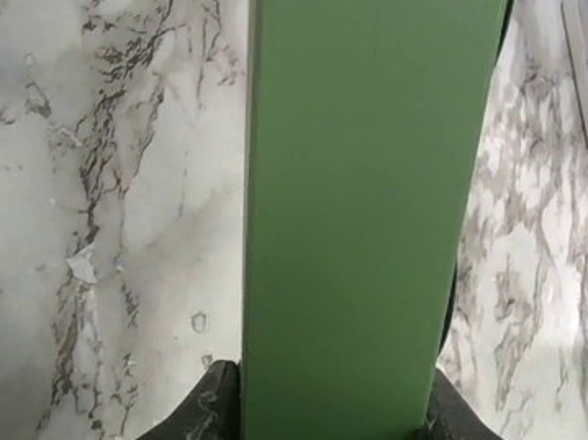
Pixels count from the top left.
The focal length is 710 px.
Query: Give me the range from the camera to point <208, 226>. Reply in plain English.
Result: Point <208, 226> sits about 218 mm away.
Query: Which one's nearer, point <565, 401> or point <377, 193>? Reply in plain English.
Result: Going with point <377, 193>.
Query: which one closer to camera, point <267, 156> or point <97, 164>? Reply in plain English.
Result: Pretty sure it's point <267, 156>.
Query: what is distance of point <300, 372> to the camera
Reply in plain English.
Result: About 102 mm.
